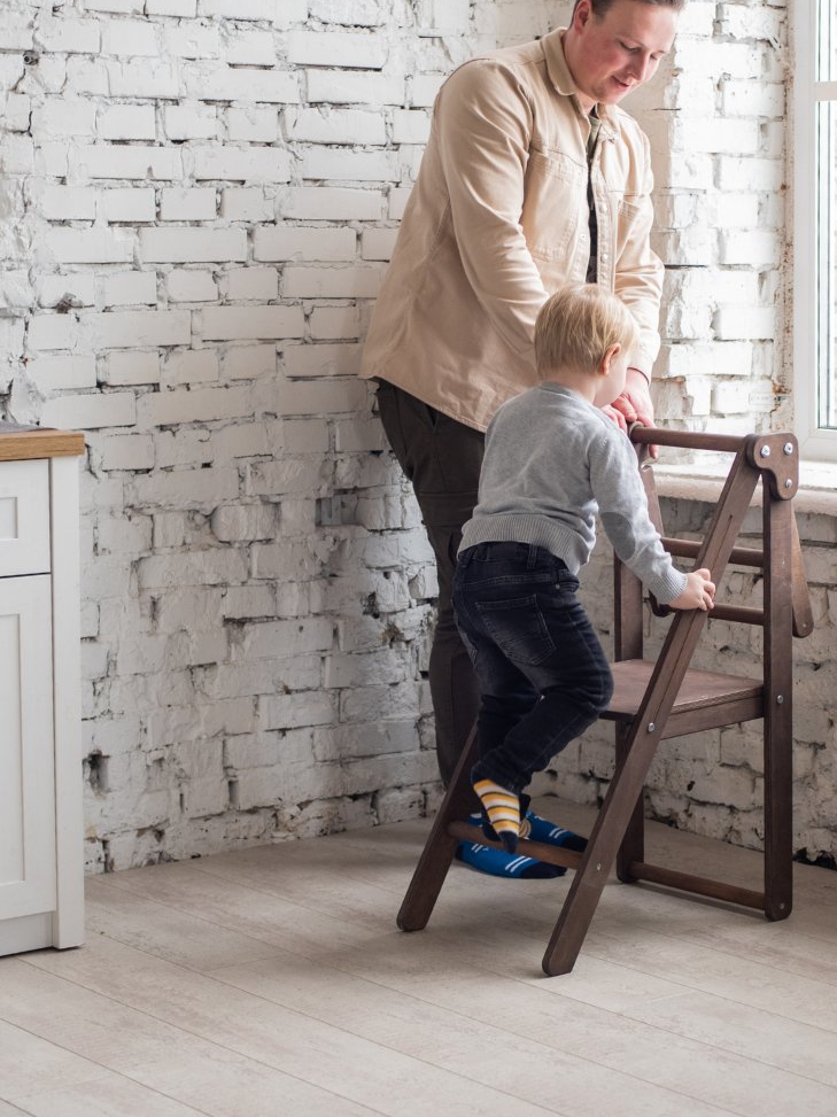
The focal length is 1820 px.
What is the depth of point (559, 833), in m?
3.45
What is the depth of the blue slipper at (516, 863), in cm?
347.1
